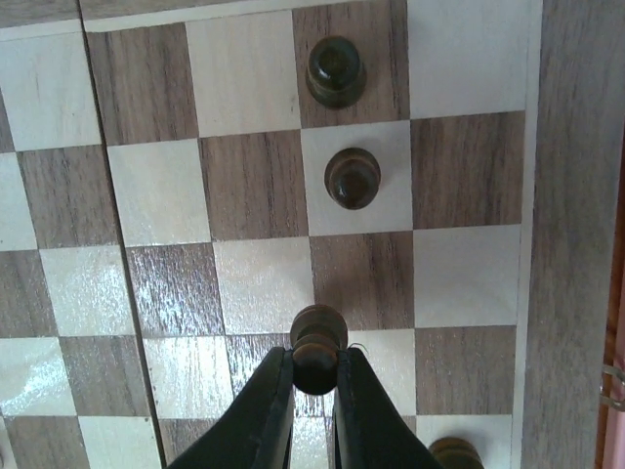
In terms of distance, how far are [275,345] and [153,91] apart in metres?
0.084

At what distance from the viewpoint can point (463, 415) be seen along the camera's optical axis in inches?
4.76

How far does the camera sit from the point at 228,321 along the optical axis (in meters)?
0.121

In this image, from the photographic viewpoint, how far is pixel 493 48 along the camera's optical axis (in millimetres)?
97

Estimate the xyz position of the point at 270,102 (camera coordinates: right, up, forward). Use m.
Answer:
(-0.012, 0.036, 0.105)

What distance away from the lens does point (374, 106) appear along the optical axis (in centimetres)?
10.3

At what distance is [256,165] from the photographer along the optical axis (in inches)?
4.30

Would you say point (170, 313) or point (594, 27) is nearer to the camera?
point (594, 27)

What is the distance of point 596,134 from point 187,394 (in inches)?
5.69

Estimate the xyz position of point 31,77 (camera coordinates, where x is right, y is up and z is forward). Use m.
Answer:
(-0.081, 0.045, 0.109)

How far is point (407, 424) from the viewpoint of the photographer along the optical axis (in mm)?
123

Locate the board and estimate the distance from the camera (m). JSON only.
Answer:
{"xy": [566, 195], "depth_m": 0.104}

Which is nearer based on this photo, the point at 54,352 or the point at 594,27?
the point at 594,27

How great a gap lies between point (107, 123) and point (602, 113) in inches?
5.32

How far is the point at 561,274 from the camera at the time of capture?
0.355 ft

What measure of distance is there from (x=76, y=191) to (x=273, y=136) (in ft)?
0.209

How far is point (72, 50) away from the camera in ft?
0.350

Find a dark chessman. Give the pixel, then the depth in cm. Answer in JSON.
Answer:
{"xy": [318, 337], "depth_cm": 9.2}
